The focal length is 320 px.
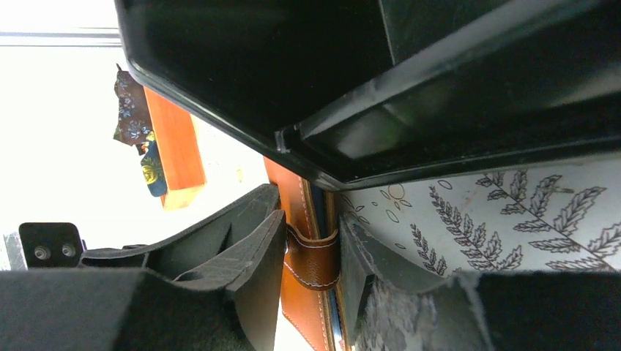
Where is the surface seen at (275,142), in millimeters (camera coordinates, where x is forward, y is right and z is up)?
(82, -10, 9)

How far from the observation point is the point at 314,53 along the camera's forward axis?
3.51 inches

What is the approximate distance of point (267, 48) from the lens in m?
0.083

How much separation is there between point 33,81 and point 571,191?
770 mm

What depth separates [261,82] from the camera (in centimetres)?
8.2

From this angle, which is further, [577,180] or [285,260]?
[285,260]

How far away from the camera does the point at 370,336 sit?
0.220 ft

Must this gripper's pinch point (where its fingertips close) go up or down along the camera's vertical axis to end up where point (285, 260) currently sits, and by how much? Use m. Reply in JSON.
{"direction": "down", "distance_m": 0.022}

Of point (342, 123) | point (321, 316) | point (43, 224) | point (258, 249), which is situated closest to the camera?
point (342, 123)

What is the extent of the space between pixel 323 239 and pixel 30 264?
183mm

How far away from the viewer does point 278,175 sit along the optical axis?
16.8cm

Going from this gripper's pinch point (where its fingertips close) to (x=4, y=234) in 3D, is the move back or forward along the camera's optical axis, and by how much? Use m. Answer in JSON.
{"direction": "forward", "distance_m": 0.042}

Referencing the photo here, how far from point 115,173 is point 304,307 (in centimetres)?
60.5

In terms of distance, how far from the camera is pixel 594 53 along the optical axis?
0.110 feet

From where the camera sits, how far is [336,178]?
0.278ft

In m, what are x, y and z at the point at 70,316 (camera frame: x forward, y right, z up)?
(0.031, -0.024, -0.014)

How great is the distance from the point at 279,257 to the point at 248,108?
0.060 metres

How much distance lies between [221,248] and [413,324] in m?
0.157

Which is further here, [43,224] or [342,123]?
[43,224]

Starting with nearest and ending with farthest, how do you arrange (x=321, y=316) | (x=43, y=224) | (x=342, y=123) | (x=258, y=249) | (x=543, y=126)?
1. (x=543, y=126)
2. (x=342, y=123)
3. (x=258, y=249)
4. (x=321, y=316)
5. (x=43, y=224)

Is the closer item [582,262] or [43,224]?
[582,262]

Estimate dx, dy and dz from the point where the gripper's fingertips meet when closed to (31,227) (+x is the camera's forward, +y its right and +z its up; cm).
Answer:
(4.8, -17.6, -1.2)

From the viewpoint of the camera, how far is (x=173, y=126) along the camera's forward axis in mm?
411

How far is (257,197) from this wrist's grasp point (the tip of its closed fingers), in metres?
0.052

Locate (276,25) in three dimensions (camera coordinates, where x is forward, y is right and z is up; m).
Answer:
(0.085, -0.010, 0.042)

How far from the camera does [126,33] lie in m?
0.070

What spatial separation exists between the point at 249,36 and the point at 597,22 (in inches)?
2.77
